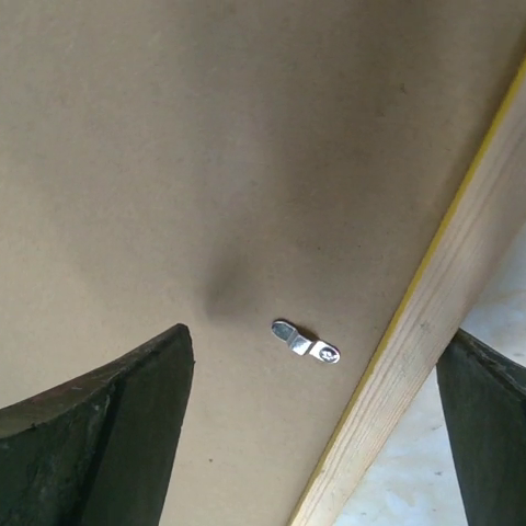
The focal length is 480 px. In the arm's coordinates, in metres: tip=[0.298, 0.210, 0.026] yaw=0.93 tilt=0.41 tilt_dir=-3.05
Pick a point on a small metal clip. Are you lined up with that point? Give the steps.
Small metal clip: pixel (310, 347)
Where the gripper would land: (319, 318)
Gap right in the image: about -0.003 m
Gap up in the image: about -0.012 m
Image right, in the arm's axes = (cos(yaw), sin(yaw)) = (cos(0.93), sin(0.93)) = (0.598, 0.802)
Image up, in the arm's axes = (-sin(yaw), cos(yaw)) = (-0.802, 0.598)
Move = gap right * image right + gap up * image up = -0.003 * (0.598, 0.802) + (-0.012) * (-0.802, 0.598) = (0.008, -0.010) m
Target = tip + move = (0.298, 0.210) + (0.008, -0.010) = (0.306, 0.200) m
Length of the move = sqrt(0.008^2 + (-0.010)^2) = 0.013 m
Lined up (within 0.02 m)? 0.013 < 0.02, so yes
